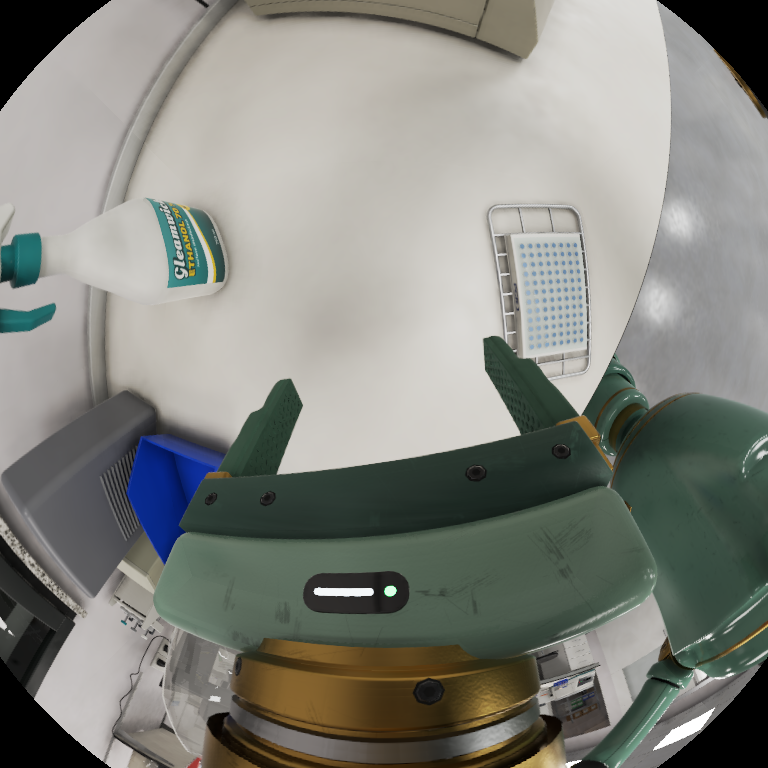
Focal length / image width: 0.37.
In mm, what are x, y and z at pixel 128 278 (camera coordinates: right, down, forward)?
(-188, -78, 138)

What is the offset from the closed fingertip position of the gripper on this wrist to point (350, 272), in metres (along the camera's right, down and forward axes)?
(-0.034, -0.103, 0.109)

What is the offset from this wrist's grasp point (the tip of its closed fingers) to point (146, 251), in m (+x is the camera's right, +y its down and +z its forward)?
(-0.183, -0.095, -0.006)

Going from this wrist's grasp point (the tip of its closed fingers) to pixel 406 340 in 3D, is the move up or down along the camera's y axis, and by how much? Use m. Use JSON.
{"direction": "up", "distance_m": 0.038}

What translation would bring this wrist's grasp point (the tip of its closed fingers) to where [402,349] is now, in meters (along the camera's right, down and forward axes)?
(0.017, -0.029, 0.134)

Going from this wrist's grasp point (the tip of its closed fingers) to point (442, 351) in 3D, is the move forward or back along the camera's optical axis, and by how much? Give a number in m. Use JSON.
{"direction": "forward", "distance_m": 0.132}

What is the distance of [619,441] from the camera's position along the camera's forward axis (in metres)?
0.47

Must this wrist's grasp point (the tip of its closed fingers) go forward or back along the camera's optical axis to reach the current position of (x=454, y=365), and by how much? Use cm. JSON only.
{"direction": "forward", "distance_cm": 13.7}

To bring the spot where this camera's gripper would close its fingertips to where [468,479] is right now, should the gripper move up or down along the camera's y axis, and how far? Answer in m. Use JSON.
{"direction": "down", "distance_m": 0.026}

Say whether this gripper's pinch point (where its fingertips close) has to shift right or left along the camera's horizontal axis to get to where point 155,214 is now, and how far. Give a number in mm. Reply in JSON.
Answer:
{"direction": "left", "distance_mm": 192}

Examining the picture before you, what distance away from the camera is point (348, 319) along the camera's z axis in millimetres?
279

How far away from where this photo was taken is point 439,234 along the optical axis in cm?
24.3

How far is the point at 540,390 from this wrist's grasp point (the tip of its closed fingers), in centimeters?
8.2

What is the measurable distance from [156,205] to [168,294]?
0.278ft

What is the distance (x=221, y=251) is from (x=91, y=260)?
153 millimetres

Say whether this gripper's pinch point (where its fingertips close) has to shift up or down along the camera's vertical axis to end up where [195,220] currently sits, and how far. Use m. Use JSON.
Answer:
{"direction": "up", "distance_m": 0.156}

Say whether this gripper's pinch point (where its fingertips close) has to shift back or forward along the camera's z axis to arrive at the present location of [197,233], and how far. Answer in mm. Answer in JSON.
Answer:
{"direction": "forward", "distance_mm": 53}

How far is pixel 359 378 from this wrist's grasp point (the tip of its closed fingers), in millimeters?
151

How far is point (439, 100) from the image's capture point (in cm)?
18.5

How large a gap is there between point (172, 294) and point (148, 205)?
0.09 m
